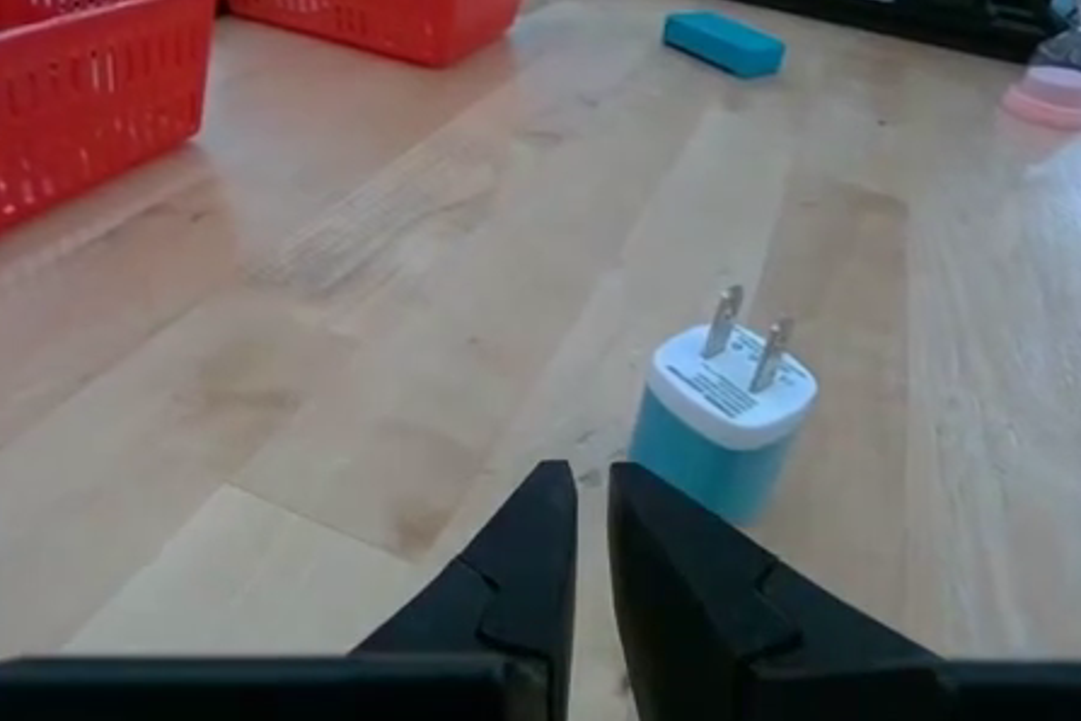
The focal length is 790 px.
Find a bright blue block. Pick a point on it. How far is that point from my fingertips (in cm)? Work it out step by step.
Where the fingertips would meet: at (589, 488), depth ~ 11.0 cm
Bright blue block: at (743, 52), depth ~ 41.6 cm
Ahead = object depth - fingertip depth = 41.6 - 11.0 = 30.6 cm
Right of the fingertips ~ 11.1 cm
Down from the fingertips ~ -17.9 cm
Straight-line distance = sqrt(ahead**2 + right**2 + down**2) = sqrt(30.6**2 + 11.1**2 + (-17.9)**2) = 37.1 cm
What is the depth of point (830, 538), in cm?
17.3
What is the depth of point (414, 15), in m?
0.358
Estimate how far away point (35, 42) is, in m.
0.206
